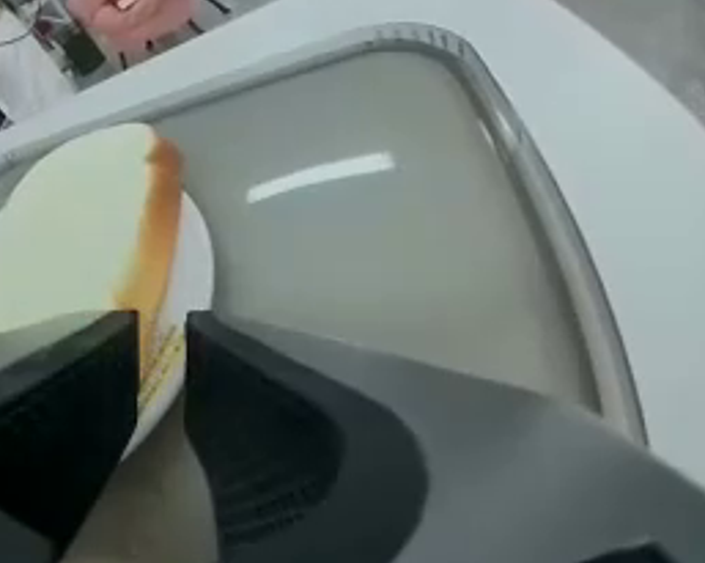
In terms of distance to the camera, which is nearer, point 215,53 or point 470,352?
point 470,352

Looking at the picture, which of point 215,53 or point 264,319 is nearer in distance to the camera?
point 264,319

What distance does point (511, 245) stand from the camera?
0.14m

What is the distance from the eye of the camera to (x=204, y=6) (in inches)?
78.42

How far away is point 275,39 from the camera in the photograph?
234 mm

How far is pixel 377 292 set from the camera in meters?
0.14

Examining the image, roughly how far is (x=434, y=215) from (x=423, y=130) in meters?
0.04

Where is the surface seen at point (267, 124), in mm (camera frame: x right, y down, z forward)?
(-38, -75, 195)

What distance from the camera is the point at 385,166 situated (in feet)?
0.54

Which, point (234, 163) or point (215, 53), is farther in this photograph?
point (215, 53)

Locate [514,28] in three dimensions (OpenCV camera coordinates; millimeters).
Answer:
(84, -106, 181)

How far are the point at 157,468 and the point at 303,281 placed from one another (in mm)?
76

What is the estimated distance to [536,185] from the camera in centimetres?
14.4

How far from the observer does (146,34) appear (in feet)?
4.97

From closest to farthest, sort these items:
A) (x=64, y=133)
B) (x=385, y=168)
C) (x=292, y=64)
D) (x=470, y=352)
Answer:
(x=470, y=352) < (x=385, y=168) < (x=292, y=64) < (x=64, y=133)

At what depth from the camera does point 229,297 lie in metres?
0.15

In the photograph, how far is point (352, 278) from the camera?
0.15m

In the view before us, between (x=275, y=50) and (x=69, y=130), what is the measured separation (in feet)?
0.58

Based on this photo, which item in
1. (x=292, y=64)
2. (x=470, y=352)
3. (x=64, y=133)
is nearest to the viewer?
(x=470, y=352)

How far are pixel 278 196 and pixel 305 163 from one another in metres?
0.02

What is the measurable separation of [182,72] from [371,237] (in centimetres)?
20.0

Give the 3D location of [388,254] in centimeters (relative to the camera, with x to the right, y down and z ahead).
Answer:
(1.2, -0.9, 14.8)
